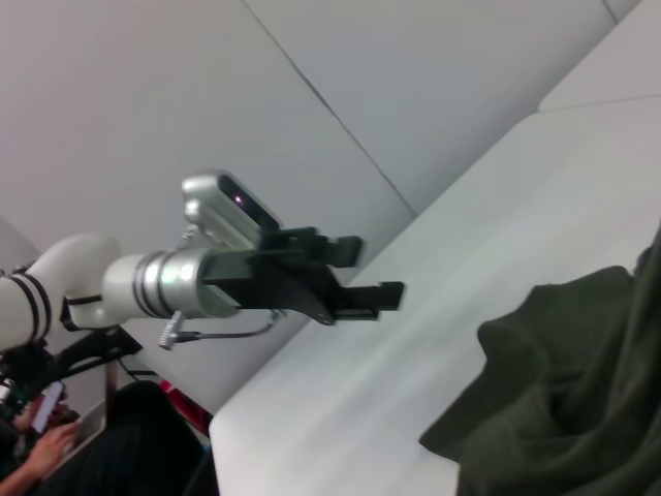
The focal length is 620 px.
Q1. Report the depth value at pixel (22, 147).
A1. ~81.1 cm

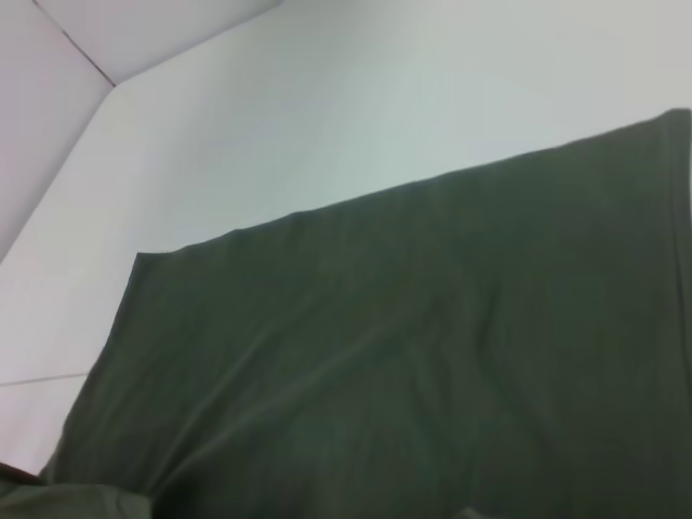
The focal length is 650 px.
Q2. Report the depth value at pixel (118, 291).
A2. ~71.2 cm

